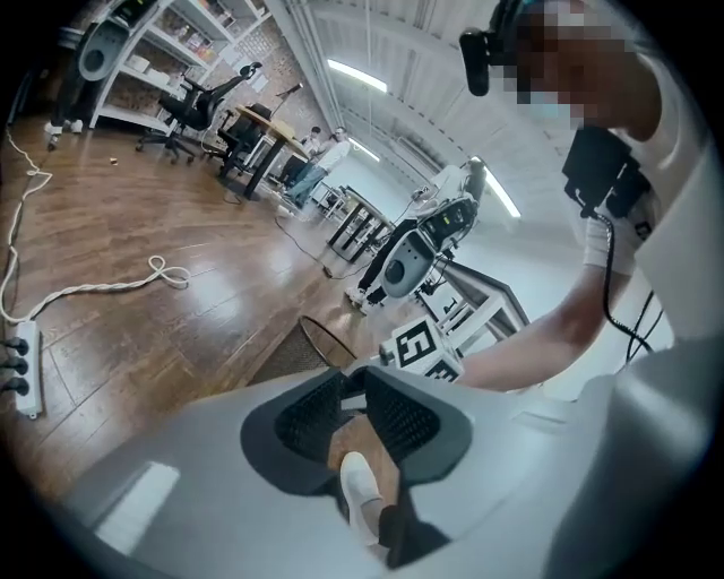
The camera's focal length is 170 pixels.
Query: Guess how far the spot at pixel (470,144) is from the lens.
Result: Roughly 207.1 centimeters from the viewpoint.
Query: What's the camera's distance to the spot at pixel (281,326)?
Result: Looks like 62.9 centimeters.
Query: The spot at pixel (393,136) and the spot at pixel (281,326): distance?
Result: Somewhere around 481.7 centimeters.
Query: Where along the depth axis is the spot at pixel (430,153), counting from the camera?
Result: Roughly 311.8 centimeters.
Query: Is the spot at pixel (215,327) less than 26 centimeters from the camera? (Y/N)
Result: N.
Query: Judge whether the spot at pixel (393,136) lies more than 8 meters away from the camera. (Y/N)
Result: N.
